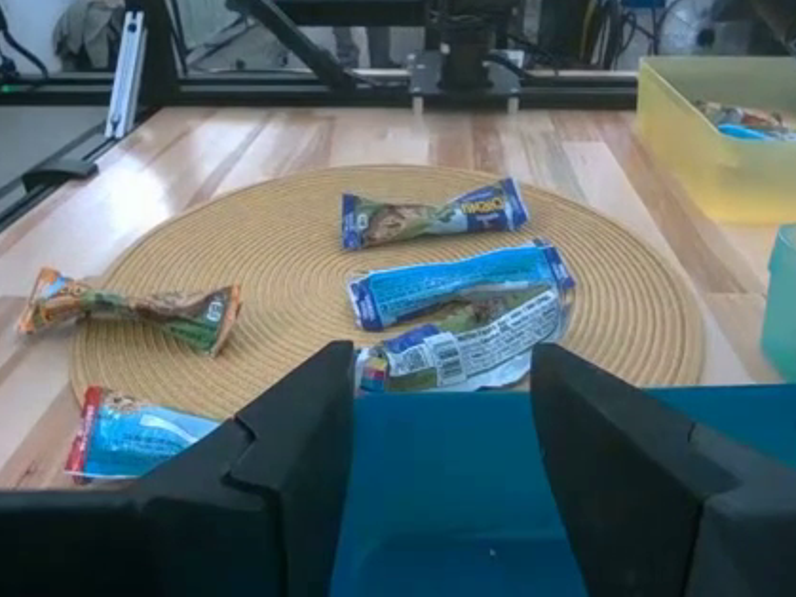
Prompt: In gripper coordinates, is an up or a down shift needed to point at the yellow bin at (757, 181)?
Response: down

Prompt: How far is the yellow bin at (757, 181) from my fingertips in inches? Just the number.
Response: 17.2

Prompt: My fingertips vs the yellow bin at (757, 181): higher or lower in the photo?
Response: lower

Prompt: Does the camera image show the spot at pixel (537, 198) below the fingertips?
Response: no

